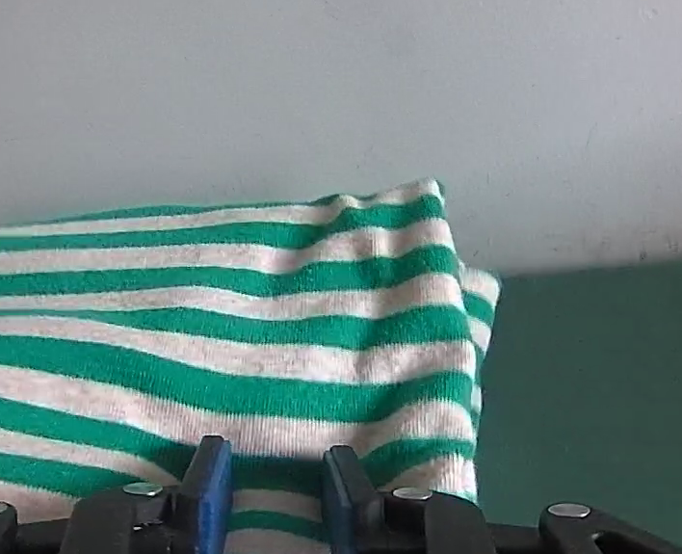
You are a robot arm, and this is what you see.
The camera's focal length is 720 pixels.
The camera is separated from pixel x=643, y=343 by nine inches.
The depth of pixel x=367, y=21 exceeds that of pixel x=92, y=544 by four inches.
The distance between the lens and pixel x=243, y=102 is eight inches.
